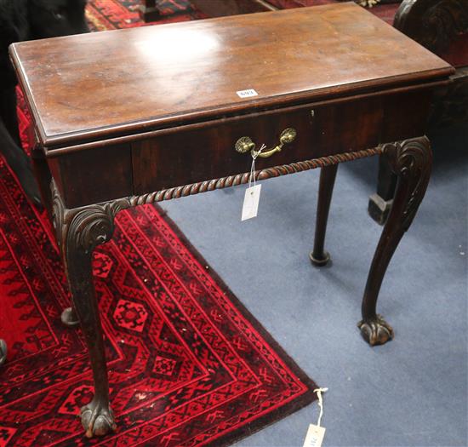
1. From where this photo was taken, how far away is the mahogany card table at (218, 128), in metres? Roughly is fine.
Somewhere near 1.64 m.
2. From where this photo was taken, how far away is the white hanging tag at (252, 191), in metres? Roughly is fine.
Somewhere near 1.75 m.
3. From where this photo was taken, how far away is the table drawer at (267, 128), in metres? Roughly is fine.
Somewhere near 1.68 m.
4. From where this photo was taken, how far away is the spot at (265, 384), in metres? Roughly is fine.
Somewhere near 2.05 m.
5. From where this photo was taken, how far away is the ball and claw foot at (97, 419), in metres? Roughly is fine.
Somewhere near 1.91 m.
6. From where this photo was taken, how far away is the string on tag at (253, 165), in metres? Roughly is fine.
Somewhere near 1.71 m.
